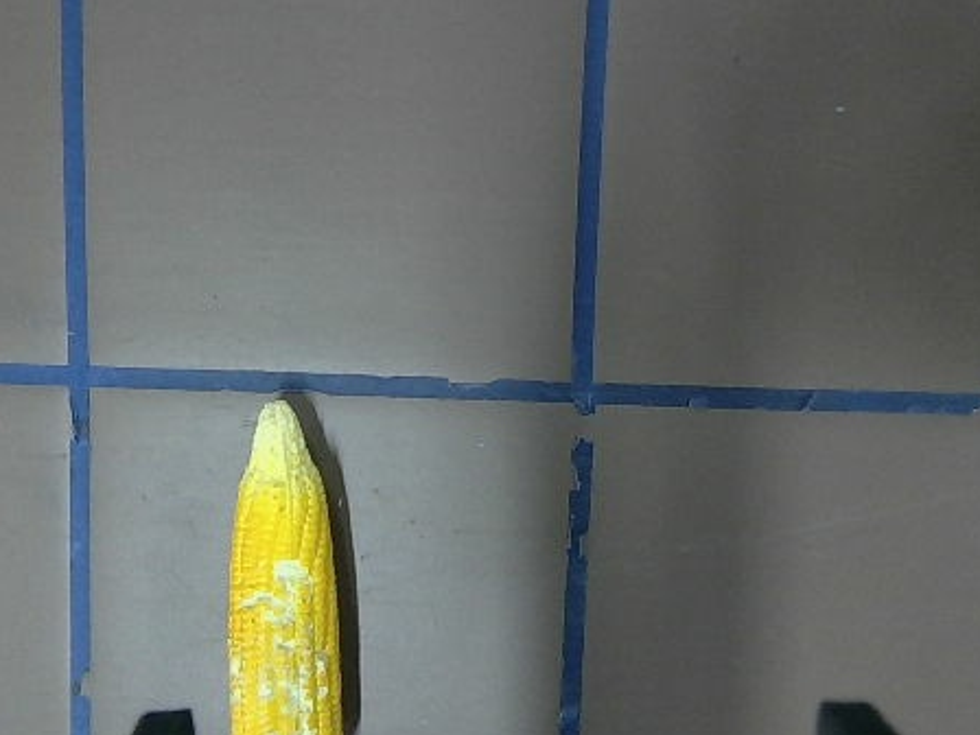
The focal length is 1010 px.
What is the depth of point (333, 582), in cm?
46.8
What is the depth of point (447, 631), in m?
0.490
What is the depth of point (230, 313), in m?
0.477
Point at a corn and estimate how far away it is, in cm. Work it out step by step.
Location: (285, 635)
Endpoints: (229, 609), (334, 607)
Apparent span = √((334 − 229)² + (609 − 607)²) = 105 px
Physical span ≈ 4.8 cm
Distance from the camera = focal length × physical span ÷ apparent span = 1010 × 4.8 ÷ 105 = 46.2 cm
